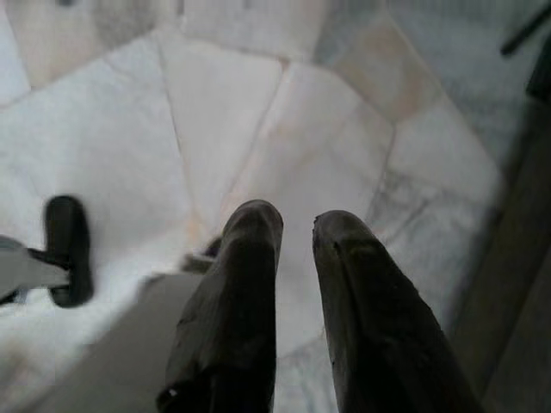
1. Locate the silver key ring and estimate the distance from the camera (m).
The camera can't see the silver key ring from here.
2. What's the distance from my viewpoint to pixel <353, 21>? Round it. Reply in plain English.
It's 0.65 m away.
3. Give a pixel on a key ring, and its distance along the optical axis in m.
There isn't a key ring in this view.
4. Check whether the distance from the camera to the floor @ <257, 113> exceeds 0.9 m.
no
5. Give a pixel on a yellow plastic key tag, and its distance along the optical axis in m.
I'd need a view that shows the yellow plastic key tag, and this one doesn't.
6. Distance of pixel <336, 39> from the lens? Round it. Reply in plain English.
About 0.65 m from the camera.
